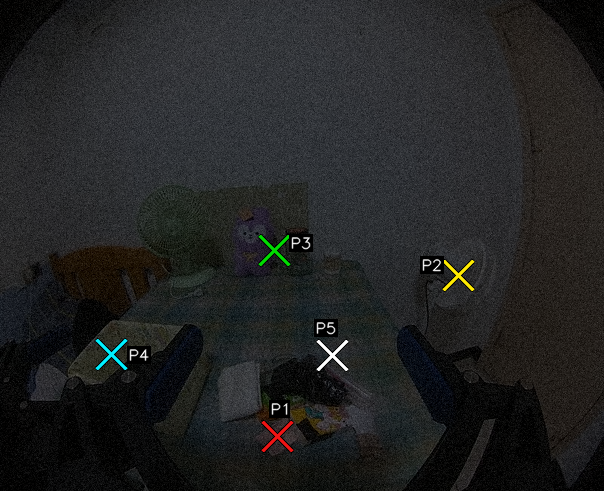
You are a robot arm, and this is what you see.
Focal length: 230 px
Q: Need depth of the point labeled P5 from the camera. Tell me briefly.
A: 39.7 cm.
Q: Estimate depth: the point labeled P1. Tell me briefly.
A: Maybe 23.8 cm.
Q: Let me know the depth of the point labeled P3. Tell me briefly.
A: It's about 81.1 cm away.
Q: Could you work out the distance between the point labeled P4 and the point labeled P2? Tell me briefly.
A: roughly 96.0 cm
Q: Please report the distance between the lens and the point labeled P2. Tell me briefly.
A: 65.0 cm or so.
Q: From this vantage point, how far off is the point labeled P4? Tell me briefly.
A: That's 29.8 cm.
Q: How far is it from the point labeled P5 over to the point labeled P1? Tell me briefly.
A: roughly 19.0 cm
